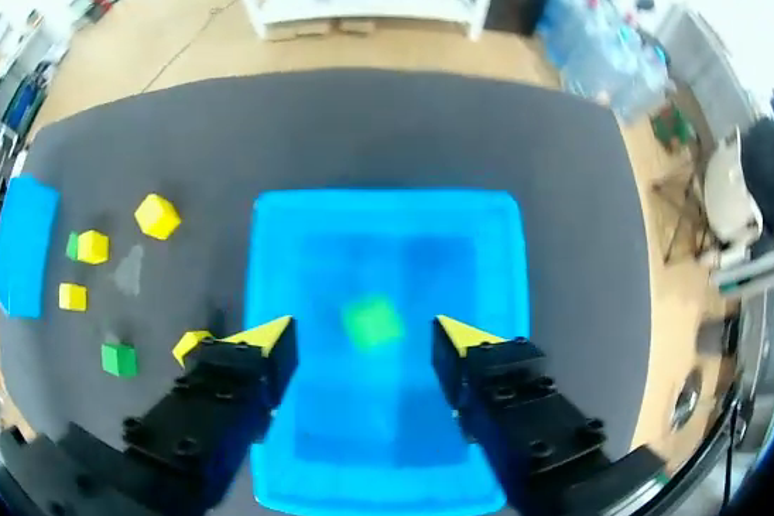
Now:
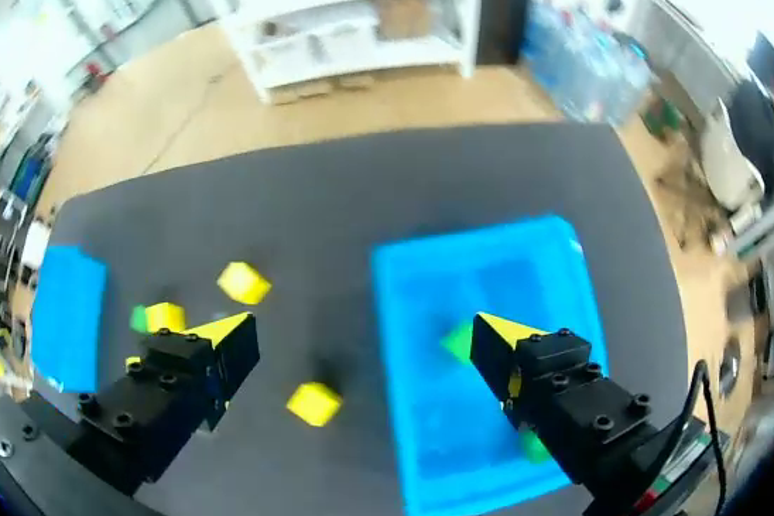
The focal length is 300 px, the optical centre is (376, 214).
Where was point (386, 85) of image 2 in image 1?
[387, 33]
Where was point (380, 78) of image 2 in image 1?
[382, 26]
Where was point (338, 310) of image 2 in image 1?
[237, 257]
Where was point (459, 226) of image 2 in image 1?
[389, 182]
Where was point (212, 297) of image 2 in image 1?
[130, 229]
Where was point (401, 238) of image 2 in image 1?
[319, 186]
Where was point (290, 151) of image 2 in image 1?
[232, 81]
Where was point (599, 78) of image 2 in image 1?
[614, 68]
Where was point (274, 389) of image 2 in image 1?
[170, 331]
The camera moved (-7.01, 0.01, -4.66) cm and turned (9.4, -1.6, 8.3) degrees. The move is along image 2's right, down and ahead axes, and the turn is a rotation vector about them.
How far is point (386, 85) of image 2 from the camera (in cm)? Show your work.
Match in image 1: (387, 33)
Lens distortion: too large to triangulate
Depth ≈ 148.0 cm
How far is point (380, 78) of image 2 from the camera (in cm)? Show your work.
Match in image 1: (382, 26)
Lens distortion: too large to triangulate
Depth ≈ 151.1 cm
